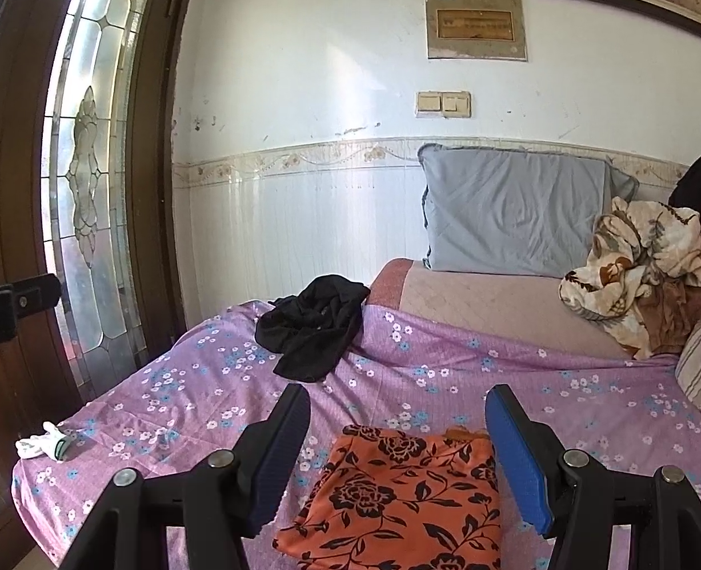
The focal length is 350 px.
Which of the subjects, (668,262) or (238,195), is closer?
(668,262)

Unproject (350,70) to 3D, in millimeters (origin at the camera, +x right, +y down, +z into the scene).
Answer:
(-22, -750, 1074)

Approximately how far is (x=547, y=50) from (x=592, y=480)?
4.221ft

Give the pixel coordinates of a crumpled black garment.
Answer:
(312, 330)

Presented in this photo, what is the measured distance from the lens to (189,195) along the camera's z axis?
1398 mm

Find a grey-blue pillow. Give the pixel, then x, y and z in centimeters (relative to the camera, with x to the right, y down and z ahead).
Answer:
(515,212), at (46.0, -20.8, 90.5)

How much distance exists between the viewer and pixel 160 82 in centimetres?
111.7

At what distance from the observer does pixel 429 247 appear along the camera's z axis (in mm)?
1019

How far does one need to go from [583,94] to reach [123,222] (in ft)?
5.45

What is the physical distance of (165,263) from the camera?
1329 millimetres

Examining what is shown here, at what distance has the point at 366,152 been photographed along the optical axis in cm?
112.2

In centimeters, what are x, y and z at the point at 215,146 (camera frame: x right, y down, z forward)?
(-57.3, -56.6, 130.4)

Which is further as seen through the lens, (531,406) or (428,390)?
(428,390)

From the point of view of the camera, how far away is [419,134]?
105.8 cm

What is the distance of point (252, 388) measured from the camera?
748 millimetres

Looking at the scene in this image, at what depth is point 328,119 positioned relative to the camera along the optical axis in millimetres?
1140

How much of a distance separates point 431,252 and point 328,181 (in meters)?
0.45

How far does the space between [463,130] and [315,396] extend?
0.90 meters

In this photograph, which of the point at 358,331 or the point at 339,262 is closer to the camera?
the point at 358,331
